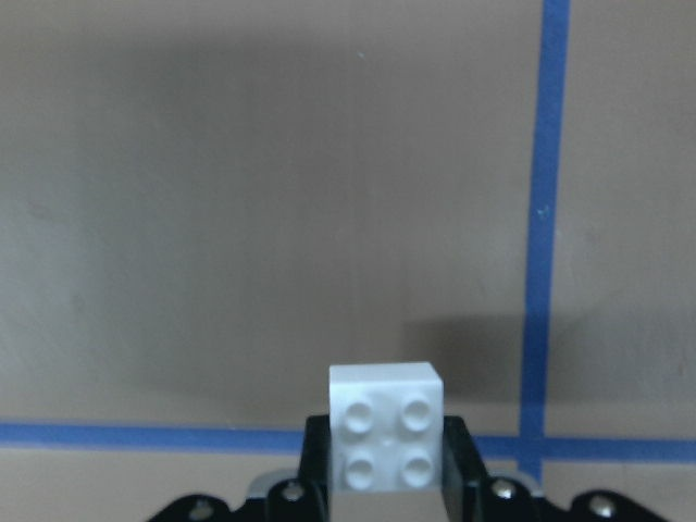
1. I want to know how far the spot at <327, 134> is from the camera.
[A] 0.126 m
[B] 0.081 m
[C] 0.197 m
[C]
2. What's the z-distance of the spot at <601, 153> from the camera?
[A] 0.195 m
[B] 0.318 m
[A]
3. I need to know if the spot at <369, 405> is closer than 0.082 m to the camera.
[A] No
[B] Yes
[A]
